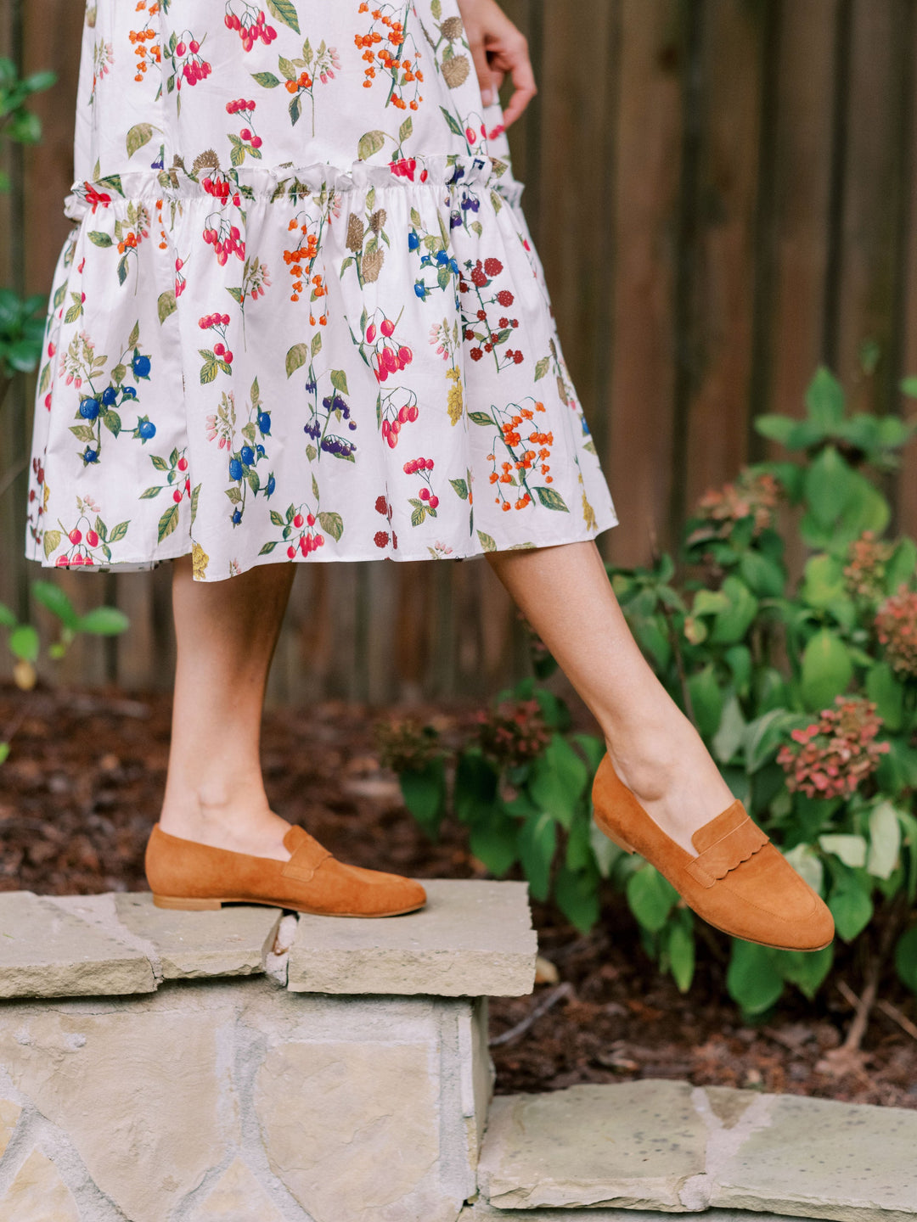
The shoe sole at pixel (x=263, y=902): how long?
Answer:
about 0.25 meters
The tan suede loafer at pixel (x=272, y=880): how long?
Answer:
about 0.26 meters
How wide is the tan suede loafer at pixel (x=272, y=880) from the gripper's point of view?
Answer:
about 0.07 meters
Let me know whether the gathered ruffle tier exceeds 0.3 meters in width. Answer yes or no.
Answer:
yes
